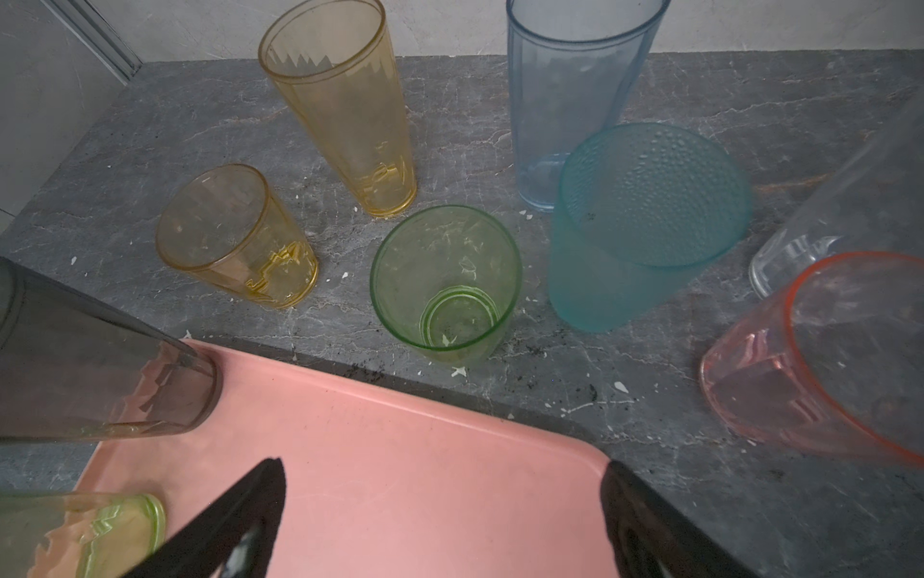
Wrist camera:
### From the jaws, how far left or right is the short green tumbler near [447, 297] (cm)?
right by 0.8

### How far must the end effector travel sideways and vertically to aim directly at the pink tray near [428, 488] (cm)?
left by 0.7, down by 11.9

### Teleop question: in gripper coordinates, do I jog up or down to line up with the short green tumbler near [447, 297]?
down

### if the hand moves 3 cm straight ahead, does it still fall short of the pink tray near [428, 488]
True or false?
True.

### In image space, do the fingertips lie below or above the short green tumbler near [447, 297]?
Below.

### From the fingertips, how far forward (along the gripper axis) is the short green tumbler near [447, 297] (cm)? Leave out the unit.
17.1

